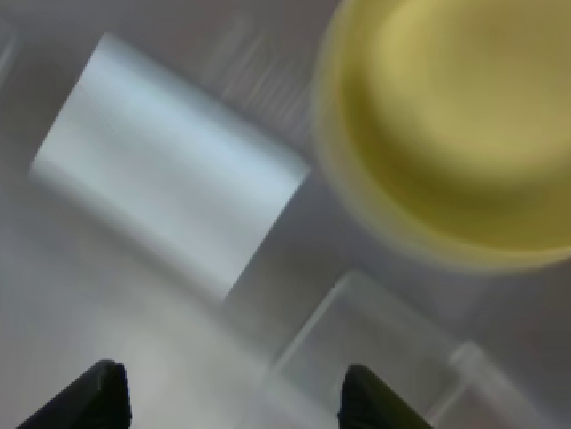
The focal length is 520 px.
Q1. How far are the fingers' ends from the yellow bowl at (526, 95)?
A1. 20.0 centimeters.

